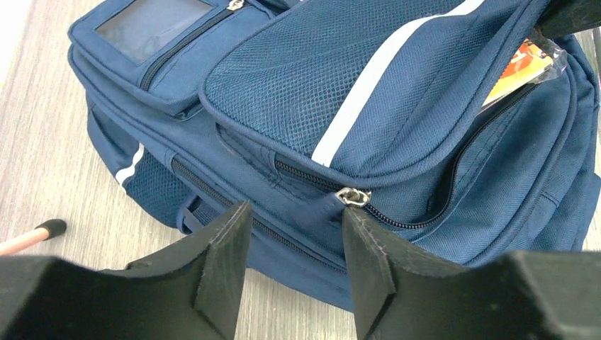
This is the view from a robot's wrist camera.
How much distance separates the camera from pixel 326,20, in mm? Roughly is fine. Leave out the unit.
182
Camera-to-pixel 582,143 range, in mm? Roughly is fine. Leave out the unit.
207
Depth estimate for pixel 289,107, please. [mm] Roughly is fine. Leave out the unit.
153
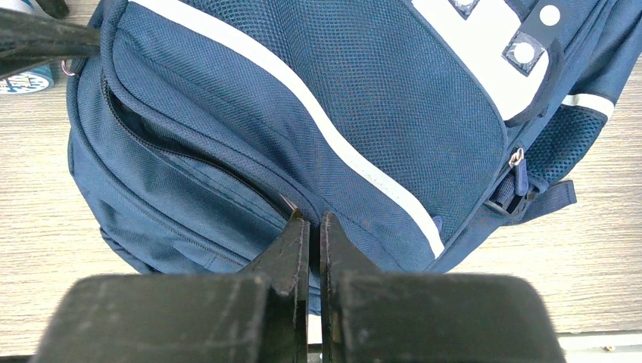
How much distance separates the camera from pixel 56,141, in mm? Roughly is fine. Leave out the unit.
316
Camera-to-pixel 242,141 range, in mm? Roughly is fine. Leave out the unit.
131
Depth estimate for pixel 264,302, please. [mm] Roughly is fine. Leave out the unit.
36
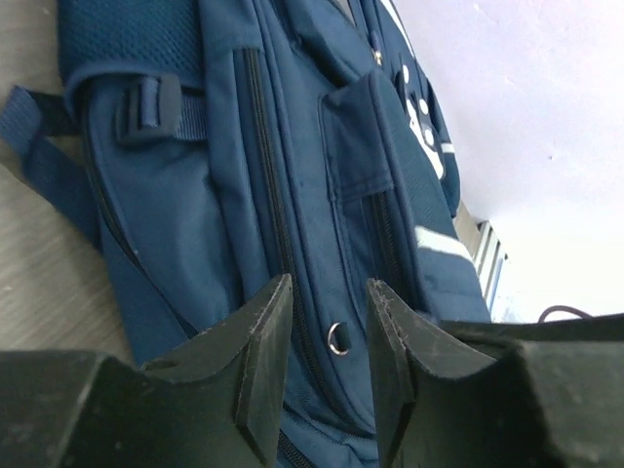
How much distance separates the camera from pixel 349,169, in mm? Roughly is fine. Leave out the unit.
195
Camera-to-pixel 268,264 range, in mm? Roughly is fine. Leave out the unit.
185
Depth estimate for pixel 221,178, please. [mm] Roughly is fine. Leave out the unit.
189
